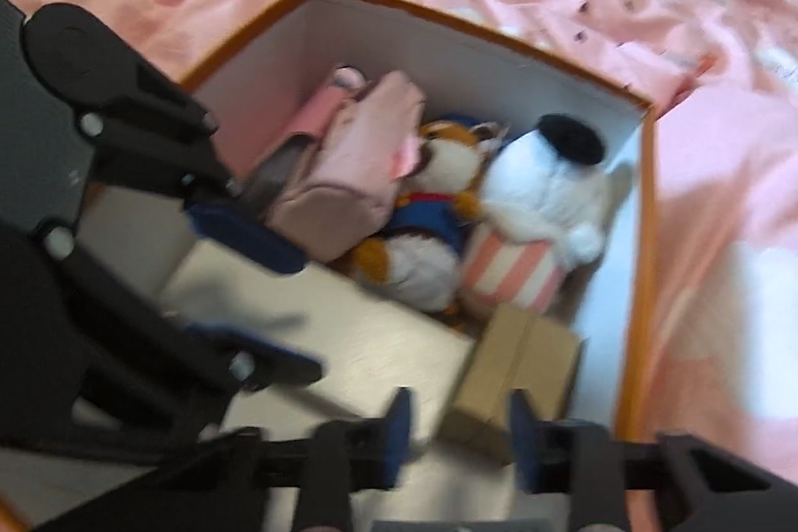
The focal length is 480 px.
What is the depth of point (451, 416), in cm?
20.6
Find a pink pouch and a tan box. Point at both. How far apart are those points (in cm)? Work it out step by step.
Pink pouch: pixel (337, 203), depth ~ 20.7 cm
Tan box: pixel (525, 350), depth ~ 21.2 cm
Difference across the image ~ 10.6 cm
Depth difference = 21.2 - 20.7 = 0.5 cm
Distance = sqrt(difference across the image**2 + depth difference**2) = sqrt(10.6**2 + 0.5**2) = 10.6 cm
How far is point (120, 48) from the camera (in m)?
0.111
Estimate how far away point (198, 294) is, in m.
0.219
